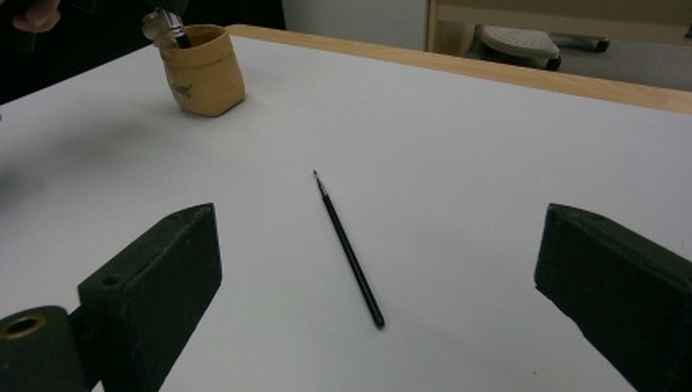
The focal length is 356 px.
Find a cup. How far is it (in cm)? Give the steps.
Position in the image: (203, 77)
Edge pixels: (187, 26), (216, 115)
Size in pixels = √((216 − 187)² + (115 − 26)²) = 94 px
True size ≈ 10.4 cm
Distance = focal length × true size / size in pixels = 356 × 10.4 / 94 = 39.4 cm
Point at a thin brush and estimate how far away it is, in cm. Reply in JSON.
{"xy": [348, 246], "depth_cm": 24.2}
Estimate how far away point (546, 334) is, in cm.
19.0
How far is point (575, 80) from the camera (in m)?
0.425
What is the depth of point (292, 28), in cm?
161.6
